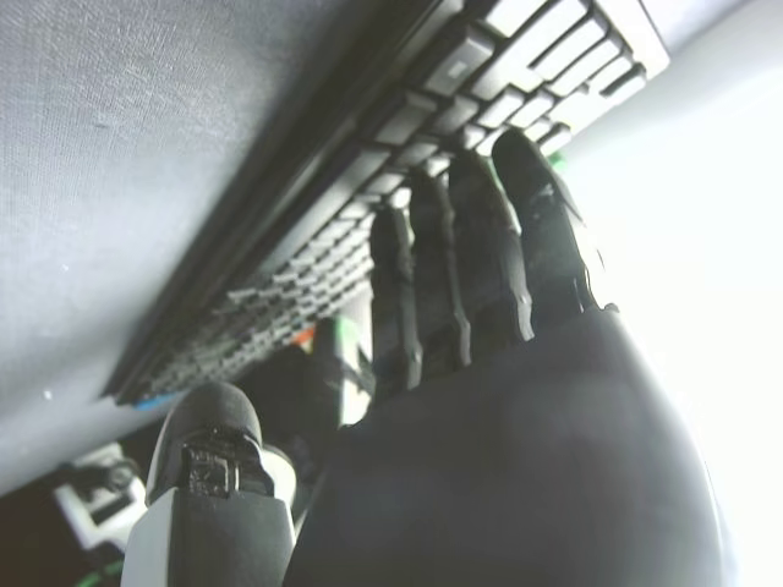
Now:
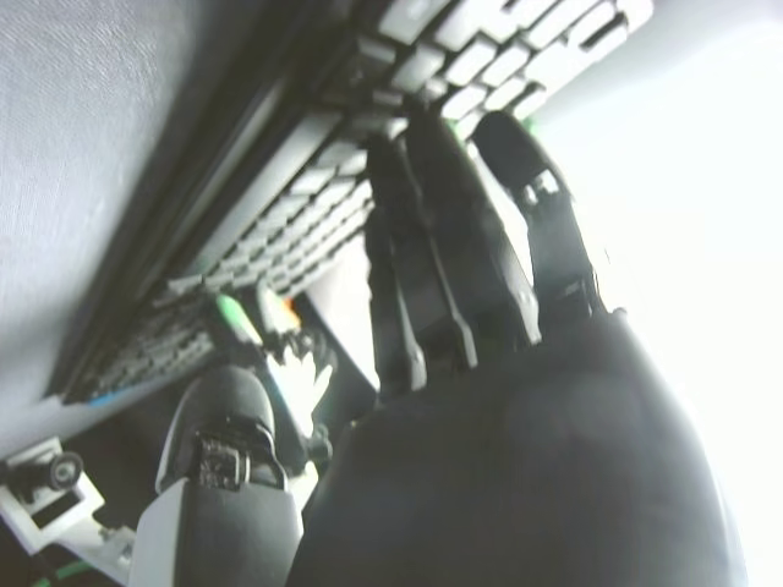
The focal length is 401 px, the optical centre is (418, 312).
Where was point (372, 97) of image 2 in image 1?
[416, 138]
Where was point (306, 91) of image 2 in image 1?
[362, 134]
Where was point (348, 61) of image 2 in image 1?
[398, 111]
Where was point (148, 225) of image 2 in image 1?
[218, 242]
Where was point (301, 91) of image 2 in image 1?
[358, 134]
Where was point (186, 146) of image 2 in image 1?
[258, 176]
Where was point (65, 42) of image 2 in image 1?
[185, 97]
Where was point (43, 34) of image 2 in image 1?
[170, 91]
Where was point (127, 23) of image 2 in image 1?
[231, 83]
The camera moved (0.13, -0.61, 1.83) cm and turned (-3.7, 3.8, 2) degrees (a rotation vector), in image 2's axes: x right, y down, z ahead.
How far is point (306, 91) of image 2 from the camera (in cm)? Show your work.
Same point in image 1: (362, 134)
Lens distortion: small
With the camera's turn undone = (362, 134) rotated by (3.7, -3.8, -2) degrees = (325, 102)
Shift in x = 325 - 306 = 19 px
Pixels from centre = 325 - 418 = -93 px
Depth = (focal length × move right - pixels from centre × move ahead) / shift = (401 × 0.13 - (-93) × 1.83) / 19 = (52.13 - (-170.19)) / 19 = 222.32 / 19 = 11.7 cm
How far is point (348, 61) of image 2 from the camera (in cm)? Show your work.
Same point in image 1: (398, 111)
Lens distortion: small
With the camera's turn undone = (398, 111) rotated by (3.7, -3.8, -2) degrees = (362, 77)
Shift in y = 77 - 61 = 16 px
Pixels from centre = 77 - 312 = -235 px
Depth = (focal length × move down - pixels from centre × move ahead) / shift = (401 × (-0.61) - (-235) × 1.83) / 16 = (-244.61 - (-430.05)) / 16 = 185.44 / 16 = 11.6 cm
